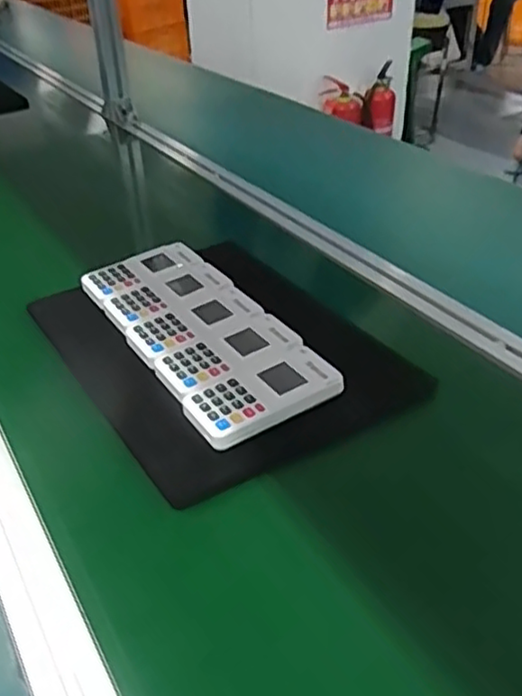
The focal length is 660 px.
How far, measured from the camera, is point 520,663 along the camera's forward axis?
0.706 meters

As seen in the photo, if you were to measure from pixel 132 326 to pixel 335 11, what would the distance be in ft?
6.099

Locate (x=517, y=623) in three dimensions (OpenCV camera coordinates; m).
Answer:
(0.292, 0.313, 0.731)

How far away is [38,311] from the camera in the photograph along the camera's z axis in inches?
27.43

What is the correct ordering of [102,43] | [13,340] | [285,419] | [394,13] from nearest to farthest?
[285,419], [13,340], [102,43], [394,13]

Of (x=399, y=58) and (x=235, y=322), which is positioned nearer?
(x=235, y=322)

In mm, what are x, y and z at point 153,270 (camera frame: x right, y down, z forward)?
(-114, -80, 702)

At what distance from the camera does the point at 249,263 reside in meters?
0.758

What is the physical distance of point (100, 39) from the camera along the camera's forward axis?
1095mm

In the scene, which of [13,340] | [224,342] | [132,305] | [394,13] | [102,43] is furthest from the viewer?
[394,13]

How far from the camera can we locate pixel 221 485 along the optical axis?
0.472 metres

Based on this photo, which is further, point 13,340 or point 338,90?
point 338,90

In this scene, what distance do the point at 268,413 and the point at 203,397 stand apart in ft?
0.182

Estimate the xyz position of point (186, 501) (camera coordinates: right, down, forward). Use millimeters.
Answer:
(-55, 113, 474)

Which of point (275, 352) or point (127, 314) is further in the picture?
point (127, 314)

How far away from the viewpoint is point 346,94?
227.6 centimetres

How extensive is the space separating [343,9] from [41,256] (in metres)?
1.268

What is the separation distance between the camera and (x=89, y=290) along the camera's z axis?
26.36 inches

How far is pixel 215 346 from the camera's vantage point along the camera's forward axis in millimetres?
579

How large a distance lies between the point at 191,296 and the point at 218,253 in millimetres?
137

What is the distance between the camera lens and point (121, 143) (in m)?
1.229

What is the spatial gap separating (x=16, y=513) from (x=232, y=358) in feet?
0.847

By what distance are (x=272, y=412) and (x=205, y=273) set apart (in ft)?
0.733
